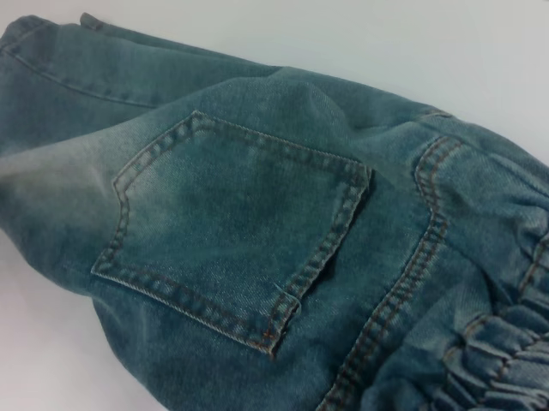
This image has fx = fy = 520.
Question: Report the depth value at the spot at pixel x=286, y=158.
a: 461 millimetres
b: 729 millimetres
c: 291 millimetres
d: 1153 millimetres
Answer: c: 291 millimetres

Question: the camera and the spot at pixel x=474, y=35 less than 200 millimetres apart?
a: No
b: Yes
Answer: a: No

Question: What's the spatial distance between the spot at pixel x=302, y=52 and the spot at pixel x=489, y=62?
a: 117 millimetres
b: 184 millimetres
c: 47 millimetres
d: 74 millimetres
Answer: a: 117 millimetres

Question: Is the camera more than 130 millimetres away from the spot at pixel x=512, y=66?
a: Yes
b: No
Answer: a: Yes

Question: How far is the spot at pixel x=535, y=68 from me, looking through this camera?
a: 554 millimetres
b: 283 millimetres
Answer: b: 283 millimetres

Question: Who's closer to the camera, the spot at pixel x=302, y=52 or the spot at pixel x=530, y=16?
a: the spot at pixel x=530, y=16
b: the spot at pixel x=302, y=52
Answer: a: the spot at pixel x=530, y=16

Question: Find the distance between the spot at pixel x=535, y=68 and the spot at pixel x=474, y=35.
a: 42 millimetres
b: 24 millimetres
c: 75 millimetres
d: 13 millimetres
Answer: a: 42 millimetres

